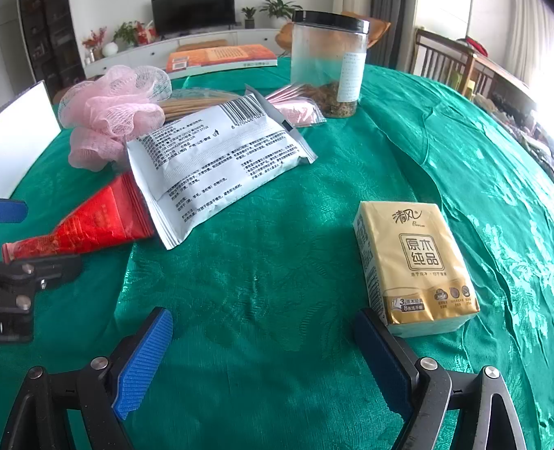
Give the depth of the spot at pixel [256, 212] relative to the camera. 159 mm
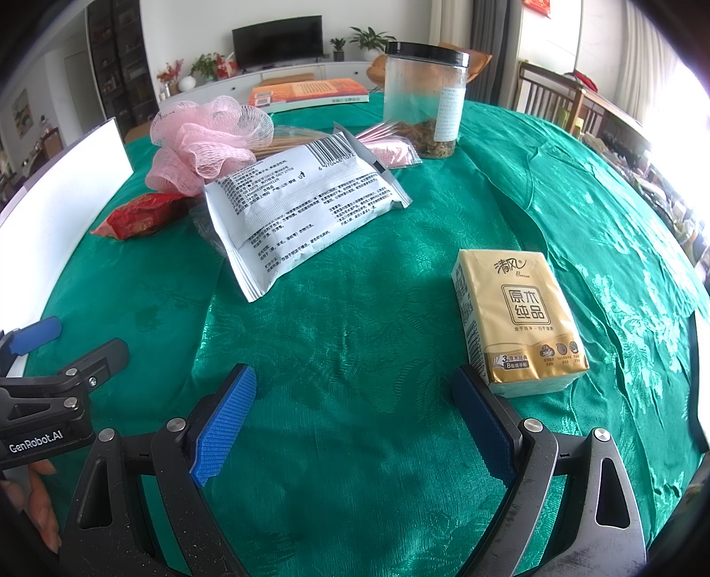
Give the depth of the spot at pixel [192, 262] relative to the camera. 162 mm
